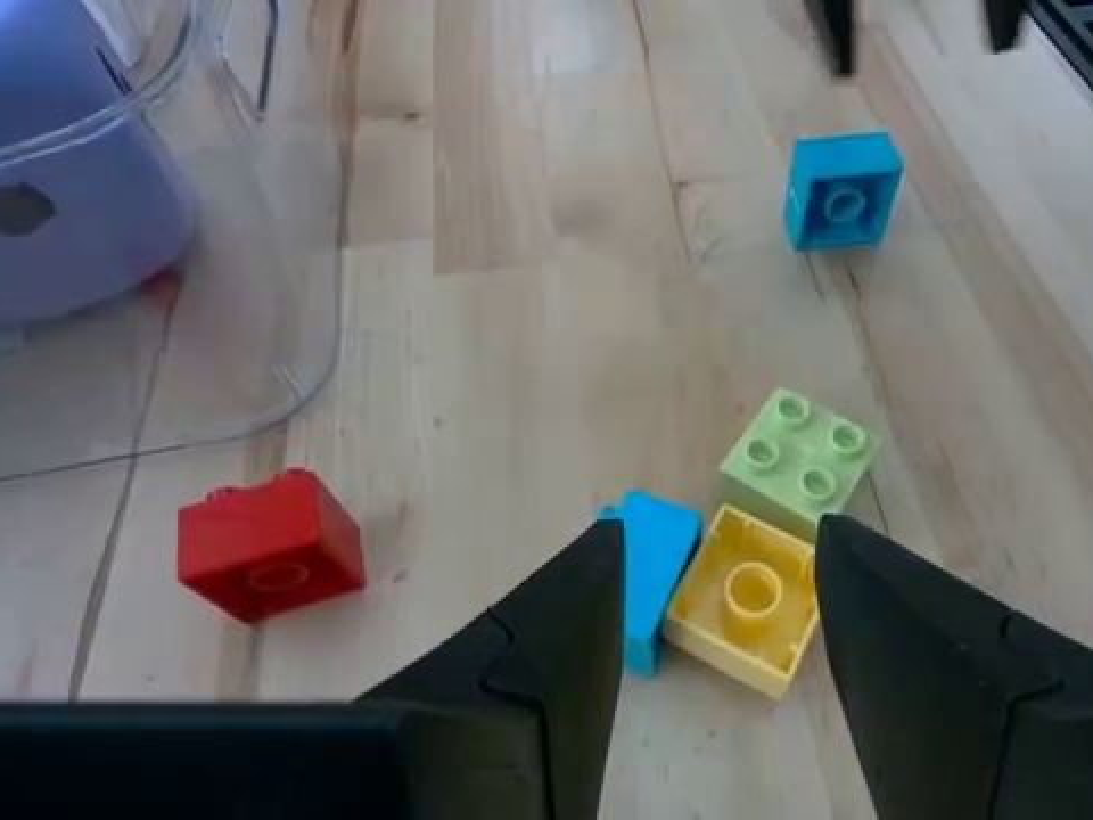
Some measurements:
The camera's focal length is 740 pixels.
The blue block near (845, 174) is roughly 0.035 meters across.
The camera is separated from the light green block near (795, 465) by 0.190 meters.
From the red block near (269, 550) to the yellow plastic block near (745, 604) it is 0.109 meters.
